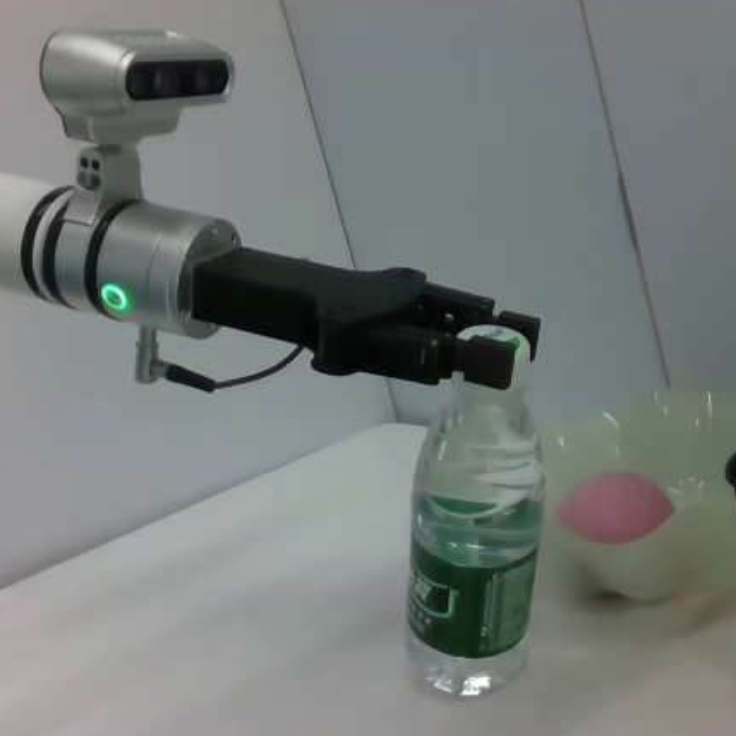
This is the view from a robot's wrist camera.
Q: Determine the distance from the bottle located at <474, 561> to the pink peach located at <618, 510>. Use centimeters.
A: 10.8 cm
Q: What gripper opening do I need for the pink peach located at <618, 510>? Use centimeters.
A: 5.8 cm
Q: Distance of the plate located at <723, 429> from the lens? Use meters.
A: 0.650 m
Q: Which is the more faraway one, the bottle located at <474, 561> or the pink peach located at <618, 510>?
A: the pink peach
